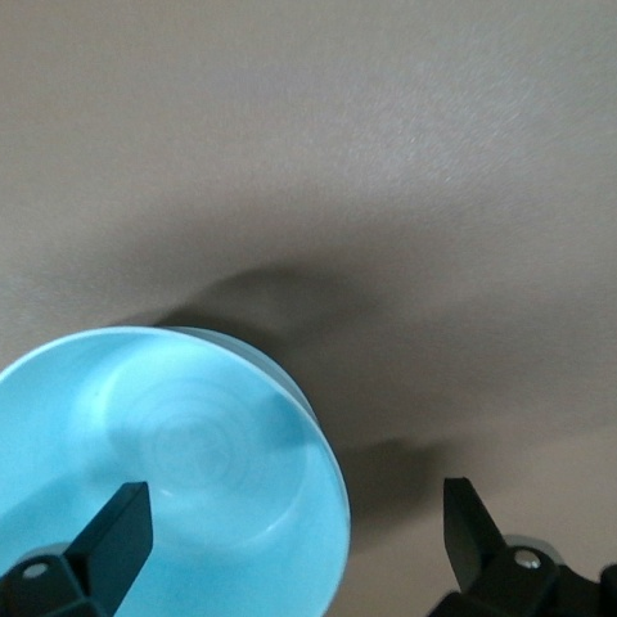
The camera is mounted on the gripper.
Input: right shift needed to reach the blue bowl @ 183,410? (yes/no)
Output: no
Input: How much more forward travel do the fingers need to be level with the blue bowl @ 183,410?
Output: Roughly 23 mm ahead of the tips.
